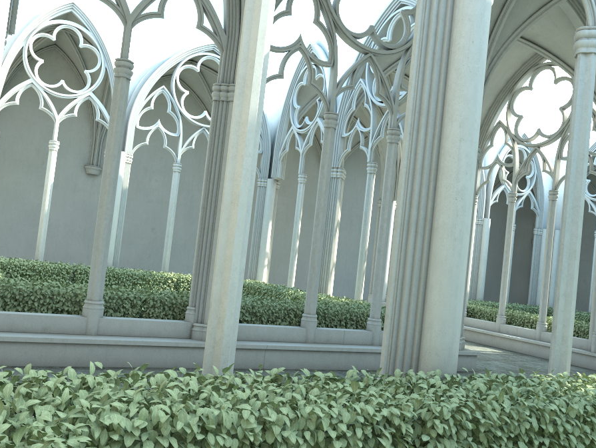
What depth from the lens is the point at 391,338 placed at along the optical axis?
443cm

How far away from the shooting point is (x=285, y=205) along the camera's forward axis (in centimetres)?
2341

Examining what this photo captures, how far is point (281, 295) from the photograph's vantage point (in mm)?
14251

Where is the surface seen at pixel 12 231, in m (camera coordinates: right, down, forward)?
(-9.05, 0.24, 18.77)

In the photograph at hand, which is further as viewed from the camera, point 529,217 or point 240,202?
point 529,217

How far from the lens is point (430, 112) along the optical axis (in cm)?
451

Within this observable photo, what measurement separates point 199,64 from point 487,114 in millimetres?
8442

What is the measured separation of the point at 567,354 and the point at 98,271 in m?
5.68

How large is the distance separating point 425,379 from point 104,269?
205 inches

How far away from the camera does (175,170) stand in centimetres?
1699

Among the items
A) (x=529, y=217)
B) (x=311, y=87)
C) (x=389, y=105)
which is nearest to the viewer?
(x=311, y=87)

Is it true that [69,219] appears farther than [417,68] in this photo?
Yes

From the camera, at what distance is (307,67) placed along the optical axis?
31.2 feet

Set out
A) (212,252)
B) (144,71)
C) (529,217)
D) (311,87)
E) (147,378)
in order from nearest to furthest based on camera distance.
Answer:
1. (147,378)
2. (212,252)
3. (311,87)
4. (144,71)
5. (529,217)

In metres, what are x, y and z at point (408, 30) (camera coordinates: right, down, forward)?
(1.94, -3.40, 10.42)

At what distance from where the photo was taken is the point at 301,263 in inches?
935

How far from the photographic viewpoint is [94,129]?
1981 centimetres

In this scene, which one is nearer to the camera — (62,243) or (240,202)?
(240,202)

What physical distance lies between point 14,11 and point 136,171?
527 inches

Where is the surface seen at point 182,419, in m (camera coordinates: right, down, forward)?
(-0.50, 0.84, 2.54)

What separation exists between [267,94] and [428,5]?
49.9 ft

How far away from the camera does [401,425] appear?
307 centimetres

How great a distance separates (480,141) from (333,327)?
30.6 ft
